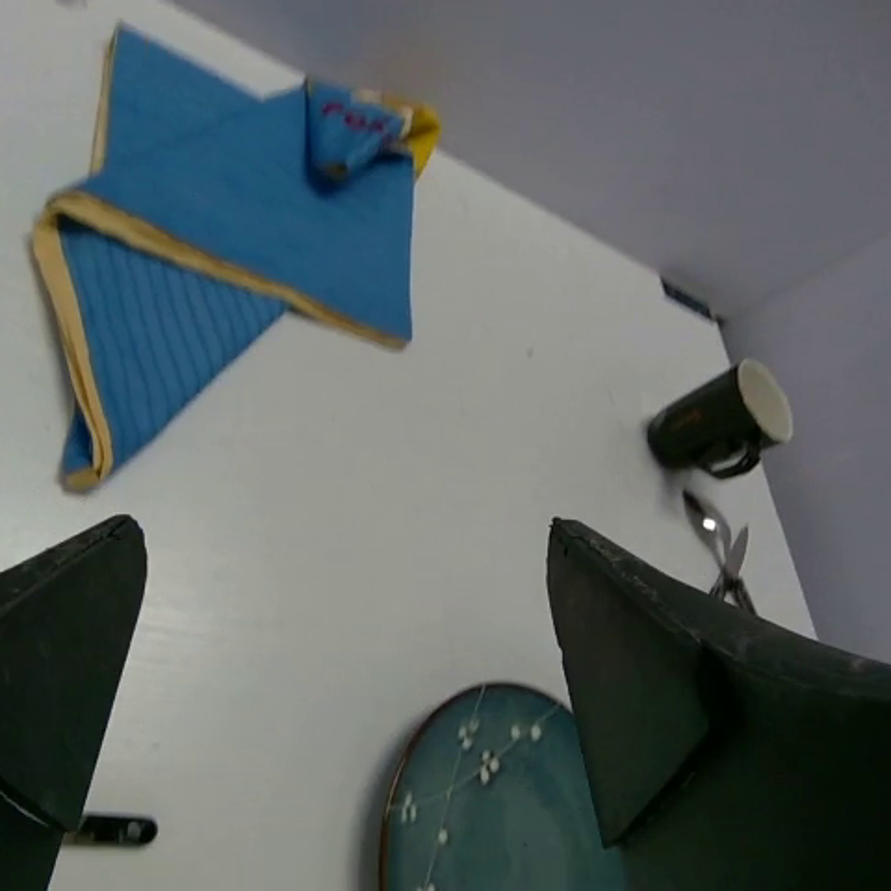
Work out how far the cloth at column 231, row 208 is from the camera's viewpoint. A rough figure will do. ~531 millimetres
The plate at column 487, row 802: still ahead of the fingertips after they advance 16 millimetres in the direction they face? yep
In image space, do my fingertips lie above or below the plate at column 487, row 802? above
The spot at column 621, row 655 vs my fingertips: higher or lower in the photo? lower
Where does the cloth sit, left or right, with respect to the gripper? left
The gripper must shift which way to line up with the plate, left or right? right
